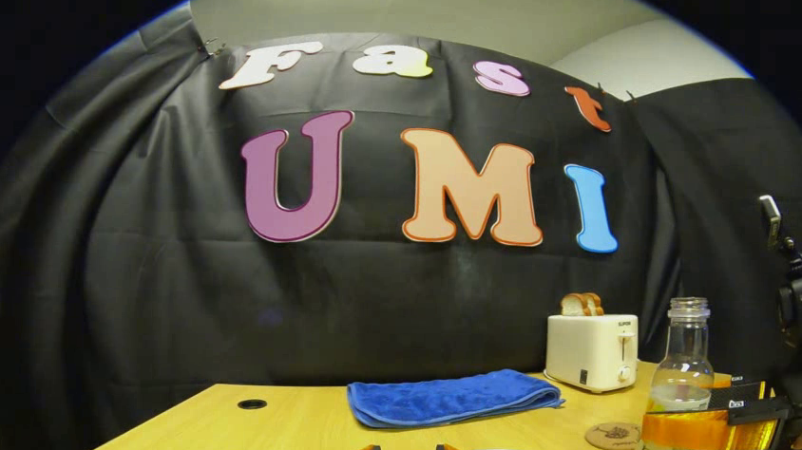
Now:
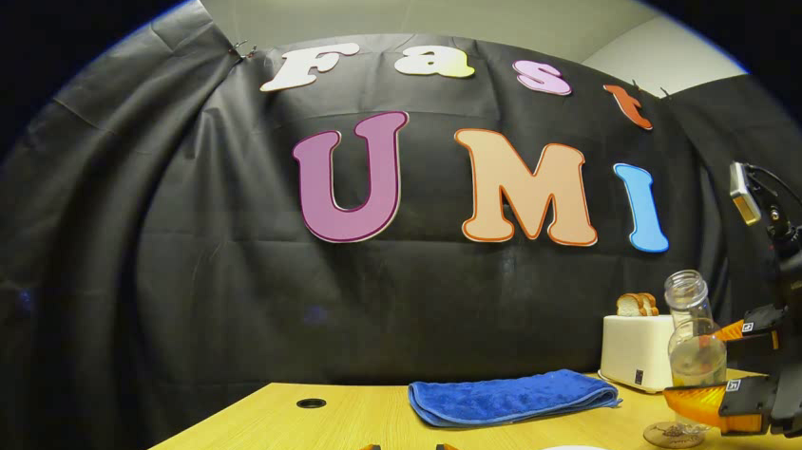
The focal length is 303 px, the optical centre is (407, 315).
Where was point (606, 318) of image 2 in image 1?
[550, 318]
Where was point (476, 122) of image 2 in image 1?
[426, 122]
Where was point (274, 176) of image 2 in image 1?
[221, 175]
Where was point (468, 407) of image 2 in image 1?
[405, 408]
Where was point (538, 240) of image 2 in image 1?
[481, 240]
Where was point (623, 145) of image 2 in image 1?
[577, 146]
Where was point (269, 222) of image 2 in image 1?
[214, 221]
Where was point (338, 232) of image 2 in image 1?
[279, 231]
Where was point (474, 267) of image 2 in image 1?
[415, 267]
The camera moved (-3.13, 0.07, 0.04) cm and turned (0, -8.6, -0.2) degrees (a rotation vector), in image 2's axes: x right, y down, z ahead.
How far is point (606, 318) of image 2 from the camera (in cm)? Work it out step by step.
In image 1: (550, 318)
Lens distortion: too large to triangulate
Depth ≈ 59.2 cm
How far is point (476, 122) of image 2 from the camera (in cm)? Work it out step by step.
In image 1: (426, 122)
Lens distortion: too large to triangulate
Depth ≈ 60.8 cm
